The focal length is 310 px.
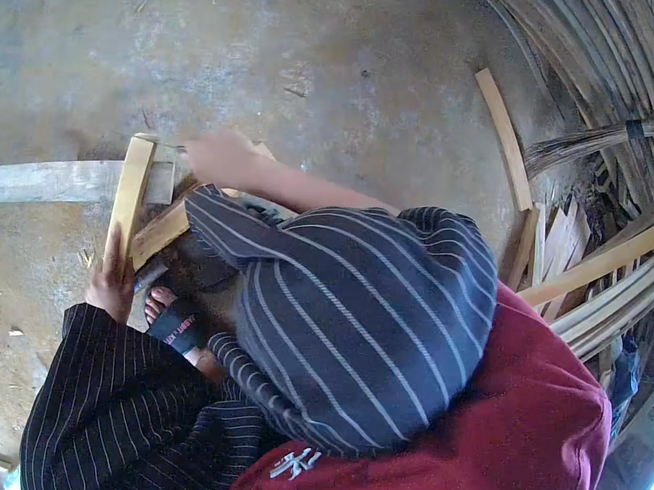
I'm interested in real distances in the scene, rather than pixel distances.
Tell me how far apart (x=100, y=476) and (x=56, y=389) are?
11.2cm

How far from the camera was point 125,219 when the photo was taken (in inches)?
15.39

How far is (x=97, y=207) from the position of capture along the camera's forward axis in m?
0.426

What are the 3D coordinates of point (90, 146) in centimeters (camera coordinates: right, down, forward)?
(-39.0, -18.2, 39.6)

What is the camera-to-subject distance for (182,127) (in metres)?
0.456

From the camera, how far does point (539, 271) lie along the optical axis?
0.859 m

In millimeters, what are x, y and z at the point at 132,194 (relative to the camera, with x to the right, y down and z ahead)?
(-279, -80, 385)

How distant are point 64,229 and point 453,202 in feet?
2.827

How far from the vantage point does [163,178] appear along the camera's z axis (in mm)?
415

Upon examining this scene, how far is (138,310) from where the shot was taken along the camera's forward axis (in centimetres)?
48.4

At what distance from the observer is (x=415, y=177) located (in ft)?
2.241

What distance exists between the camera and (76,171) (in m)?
0.359

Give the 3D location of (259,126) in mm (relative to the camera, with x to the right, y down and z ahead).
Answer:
(-111, -210, 508)

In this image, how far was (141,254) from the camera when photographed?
45.2 centimetres
